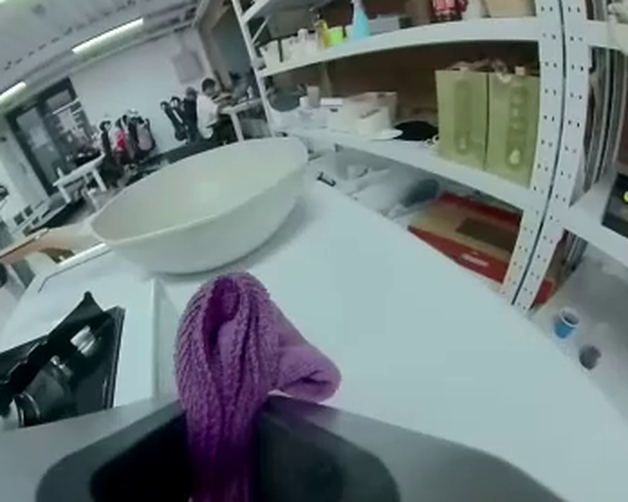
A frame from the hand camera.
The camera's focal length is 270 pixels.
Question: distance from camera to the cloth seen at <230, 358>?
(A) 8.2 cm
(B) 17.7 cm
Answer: (A) 8.2 cm

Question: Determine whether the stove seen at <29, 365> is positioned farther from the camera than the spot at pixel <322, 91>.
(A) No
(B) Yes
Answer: (A) No

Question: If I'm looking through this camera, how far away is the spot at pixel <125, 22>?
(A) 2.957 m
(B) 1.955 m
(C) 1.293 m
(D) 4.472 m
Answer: (A) 2.957 m

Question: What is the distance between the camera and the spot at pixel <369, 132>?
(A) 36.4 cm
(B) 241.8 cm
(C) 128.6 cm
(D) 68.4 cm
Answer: (C) 128.6 cm

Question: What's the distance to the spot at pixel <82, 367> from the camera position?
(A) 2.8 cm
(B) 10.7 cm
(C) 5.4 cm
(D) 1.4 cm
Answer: (B) 10.7 cm

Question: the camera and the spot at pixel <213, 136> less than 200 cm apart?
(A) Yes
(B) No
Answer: (B) No

